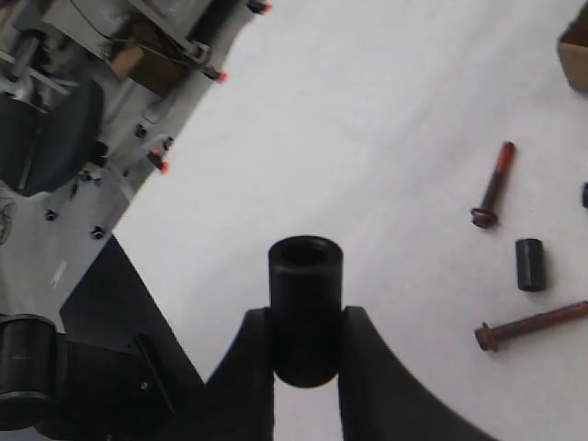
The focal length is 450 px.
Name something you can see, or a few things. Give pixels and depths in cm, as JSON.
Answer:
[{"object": "sleeve", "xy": [305, 277], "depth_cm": 9.9}]

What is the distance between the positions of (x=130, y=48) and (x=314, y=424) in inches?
91.21

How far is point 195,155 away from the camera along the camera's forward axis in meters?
0.640

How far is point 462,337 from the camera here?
1.043ft

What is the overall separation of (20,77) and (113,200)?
70.1 cm

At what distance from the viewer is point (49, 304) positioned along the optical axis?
2.404 meters

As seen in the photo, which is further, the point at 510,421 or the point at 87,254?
the point at 87,254

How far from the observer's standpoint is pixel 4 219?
3.284 meters

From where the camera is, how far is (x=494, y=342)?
0.972 ft

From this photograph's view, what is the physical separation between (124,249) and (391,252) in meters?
0.446

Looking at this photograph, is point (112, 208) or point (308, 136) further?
point (112, 208)

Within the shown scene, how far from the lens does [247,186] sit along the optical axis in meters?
0.538

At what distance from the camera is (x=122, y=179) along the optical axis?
7.543 feet

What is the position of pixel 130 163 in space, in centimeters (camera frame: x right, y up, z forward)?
(-88.9, 19.9, 238.4)

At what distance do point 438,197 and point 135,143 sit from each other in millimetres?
2434

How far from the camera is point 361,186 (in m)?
0.423

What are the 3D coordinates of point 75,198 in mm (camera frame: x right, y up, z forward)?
(-1316, 12, 2681)

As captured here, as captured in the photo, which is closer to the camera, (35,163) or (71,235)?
(35,163)
